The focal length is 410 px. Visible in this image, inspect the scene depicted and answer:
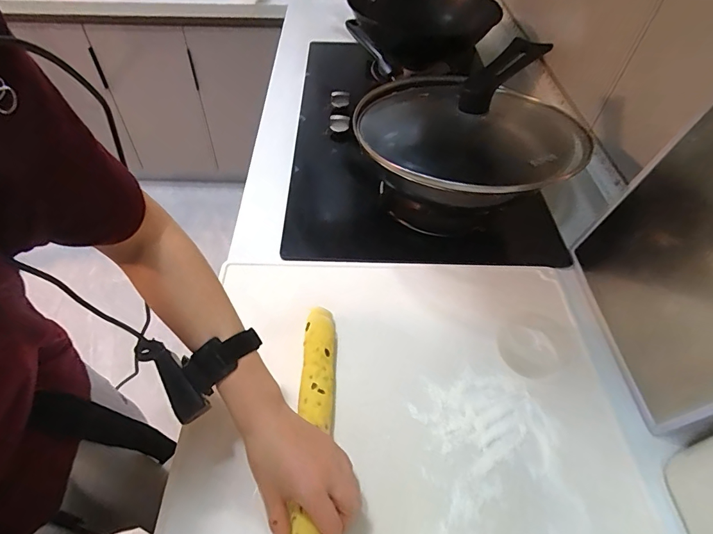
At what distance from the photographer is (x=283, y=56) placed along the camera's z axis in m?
1.181

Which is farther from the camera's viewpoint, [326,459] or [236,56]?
[236,56]

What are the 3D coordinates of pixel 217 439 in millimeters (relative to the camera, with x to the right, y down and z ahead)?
(-153, 190, 440)

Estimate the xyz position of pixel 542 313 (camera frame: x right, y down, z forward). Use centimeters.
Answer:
(25.4, 6.4, 58.0)

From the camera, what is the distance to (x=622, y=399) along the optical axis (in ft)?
1.656

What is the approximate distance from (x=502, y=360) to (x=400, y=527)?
0.233m

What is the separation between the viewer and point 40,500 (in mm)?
316

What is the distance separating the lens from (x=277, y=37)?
116.1 cm

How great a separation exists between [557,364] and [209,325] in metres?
0.426

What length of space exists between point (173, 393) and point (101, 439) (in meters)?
0.095

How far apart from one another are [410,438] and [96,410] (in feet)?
1.062

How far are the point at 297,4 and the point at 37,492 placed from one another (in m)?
1.242

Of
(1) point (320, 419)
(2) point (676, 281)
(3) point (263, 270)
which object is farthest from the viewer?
(2) point (676, 281)

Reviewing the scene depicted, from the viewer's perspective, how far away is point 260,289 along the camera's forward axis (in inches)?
22.05

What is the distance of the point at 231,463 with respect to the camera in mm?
427

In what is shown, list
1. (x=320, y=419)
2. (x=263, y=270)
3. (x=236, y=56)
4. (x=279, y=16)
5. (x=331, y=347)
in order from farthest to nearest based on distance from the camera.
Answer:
1. (x=236, y=56)
2. (x=279, y=16)
3. (x=263, y=270)
4. (x=331, y=347)
5. (x=320, y=419)

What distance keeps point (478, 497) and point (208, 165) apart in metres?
1.504

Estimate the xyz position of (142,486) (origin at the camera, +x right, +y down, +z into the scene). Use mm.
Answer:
(-275, 283, 508)

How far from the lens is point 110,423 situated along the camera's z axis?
1.302 feet

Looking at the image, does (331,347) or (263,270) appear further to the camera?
(263,270)

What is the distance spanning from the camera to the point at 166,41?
1.259 meters

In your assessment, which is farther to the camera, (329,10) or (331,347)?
(329,10)

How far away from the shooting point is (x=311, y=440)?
38.6 cm
